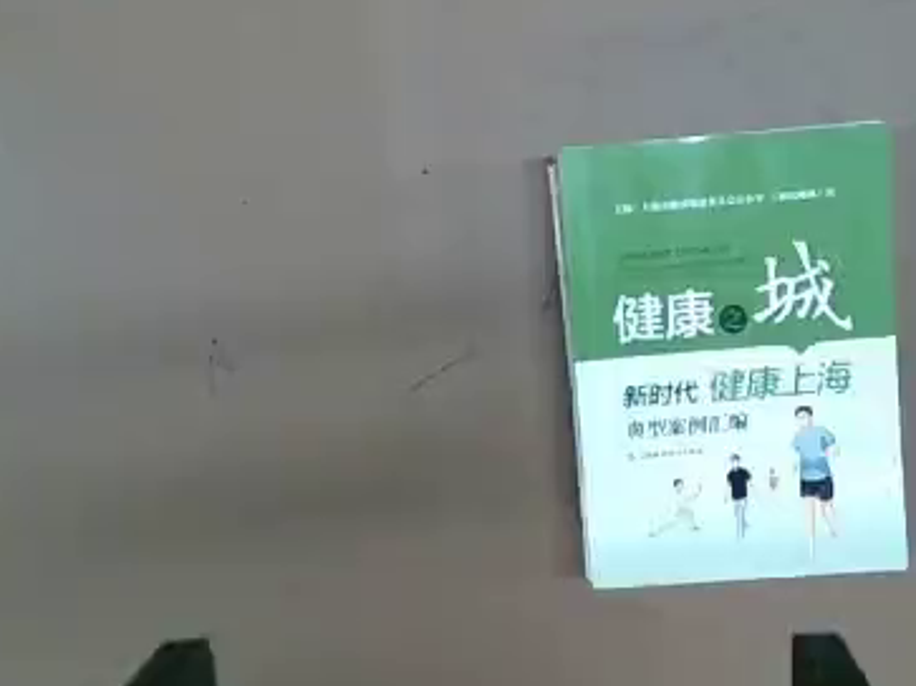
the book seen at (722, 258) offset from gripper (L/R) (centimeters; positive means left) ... -8.9
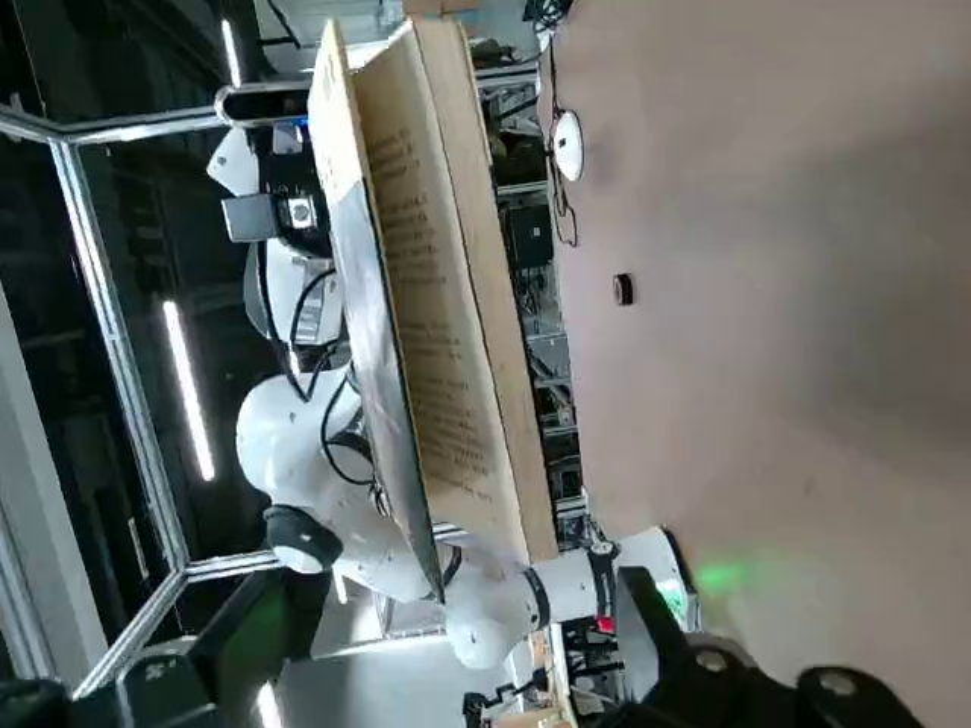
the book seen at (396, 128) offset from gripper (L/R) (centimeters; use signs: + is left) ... 2.6
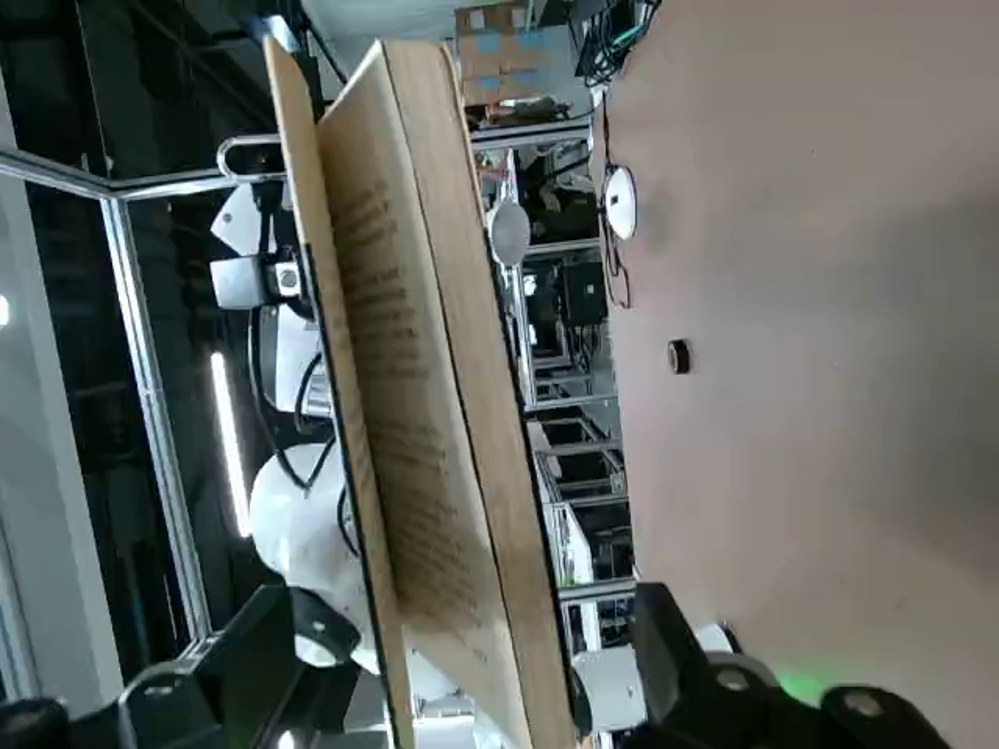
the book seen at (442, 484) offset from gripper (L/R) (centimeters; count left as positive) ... 0.9
